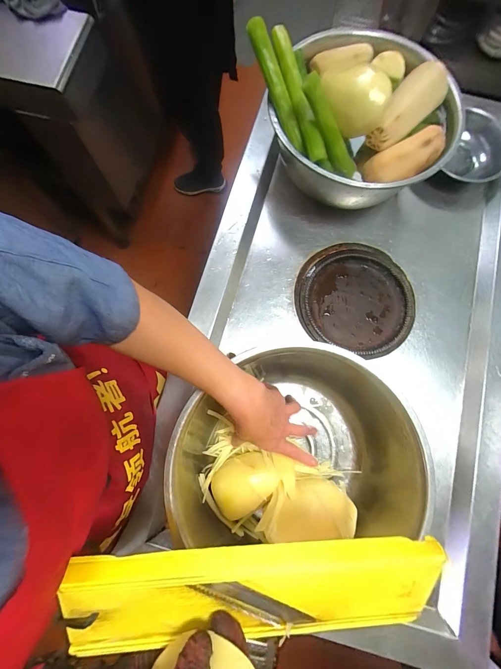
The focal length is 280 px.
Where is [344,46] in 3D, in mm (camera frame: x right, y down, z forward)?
(170, -522, 500)

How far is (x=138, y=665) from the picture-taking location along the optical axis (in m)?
0.250

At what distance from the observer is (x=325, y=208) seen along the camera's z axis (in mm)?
575

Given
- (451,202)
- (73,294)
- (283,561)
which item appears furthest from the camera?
(451,202)

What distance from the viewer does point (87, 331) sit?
245mm

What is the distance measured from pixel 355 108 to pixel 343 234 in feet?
0.678

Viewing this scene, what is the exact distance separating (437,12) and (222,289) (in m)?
1.563

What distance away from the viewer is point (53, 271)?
185 mm

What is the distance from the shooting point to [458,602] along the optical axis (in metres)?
0.433

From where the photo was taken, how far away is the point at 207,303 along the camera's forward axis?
1.701 ft

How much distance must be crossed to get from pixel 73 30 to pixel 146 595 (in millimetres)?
980

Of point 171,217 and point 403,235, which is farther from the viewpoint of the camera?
point 171,217

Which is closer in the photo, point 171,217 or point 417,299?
point 417,299

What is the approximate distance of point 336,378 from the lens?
0.437m

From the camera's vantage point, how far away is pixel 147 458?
0.384 metres

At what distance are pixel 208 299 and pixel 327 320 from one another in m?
0.237

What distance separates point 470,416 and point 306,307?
34.9cm

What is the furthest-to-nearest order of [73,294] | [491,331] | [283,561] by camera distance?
[491,331] > [283,561] > [73,294]

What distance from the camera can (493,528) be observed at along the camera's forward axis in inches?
17.69

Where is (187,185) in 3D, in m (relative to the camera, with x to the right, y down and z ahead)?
(-0.309, -0.734, 1.362)

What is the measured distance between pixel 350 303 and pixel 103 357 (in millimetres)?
449

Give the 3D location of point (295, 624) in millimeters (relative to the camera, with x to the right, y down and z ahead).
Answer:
(44, 284, 271)

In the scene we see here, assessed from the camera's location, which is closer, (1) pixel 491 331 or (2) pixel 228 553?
(2) pixel 228 553
